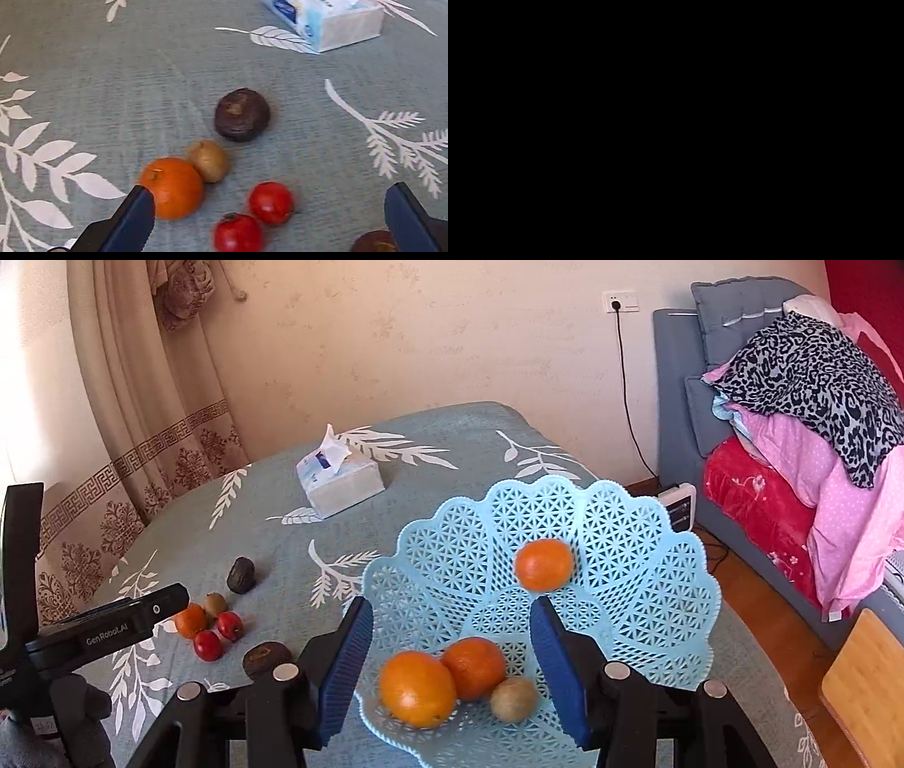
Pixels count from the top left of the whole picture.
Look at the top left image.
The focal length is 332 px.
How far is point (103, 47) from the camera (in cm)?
30.7
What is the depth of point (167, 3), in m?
0.372
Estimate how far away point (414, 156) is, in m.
0.243
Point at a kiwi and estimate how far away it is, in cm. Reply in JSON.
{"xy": [209, 160], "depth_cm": 20.5}
